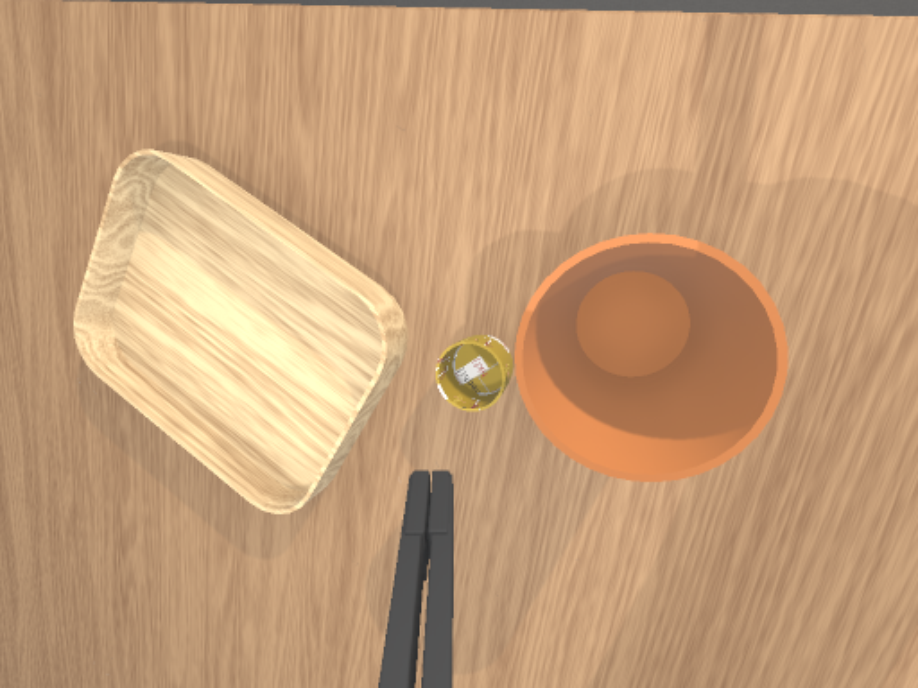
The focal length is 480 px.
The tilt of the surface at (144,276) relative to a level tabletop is 0 deg.
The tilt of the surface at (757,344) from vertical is 8 deg.
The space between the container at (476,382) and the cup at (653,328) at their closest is 1.2 in.
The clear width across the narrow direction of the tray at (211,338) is 6.5 in.
